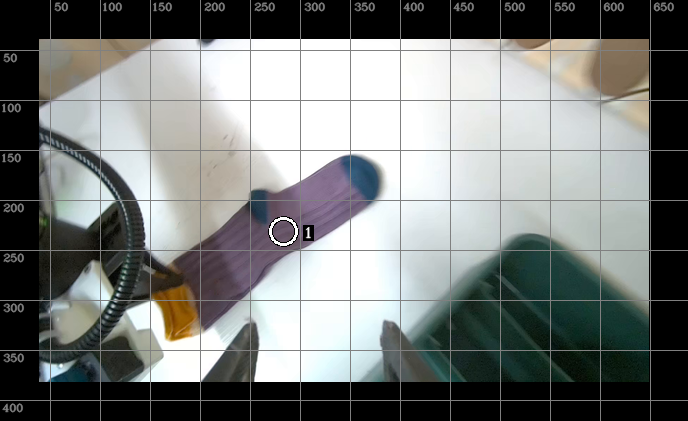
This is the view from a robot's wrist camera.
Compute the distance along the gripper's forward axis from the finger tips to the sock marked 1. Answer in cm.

19.7 centimeters.

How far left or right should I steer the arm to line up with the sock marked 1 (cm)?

Left by 4.2 centimeters.

